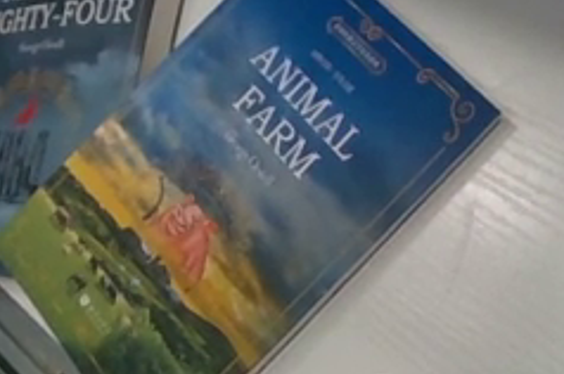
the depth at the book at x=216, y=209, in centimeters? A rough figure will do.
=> 41 cm.
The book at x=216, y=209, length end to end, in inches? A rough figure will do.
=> 8 in.
